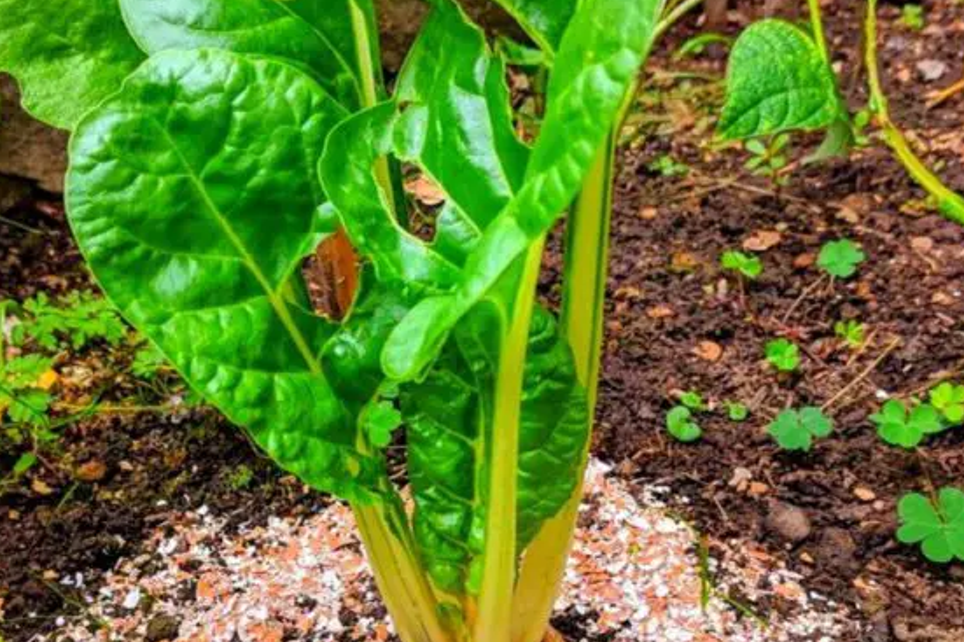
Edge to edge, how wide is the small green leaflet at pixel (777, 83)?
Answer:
about 2.3 inches
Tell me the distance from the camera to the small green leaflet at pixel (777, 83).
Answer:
about 31.0 inches
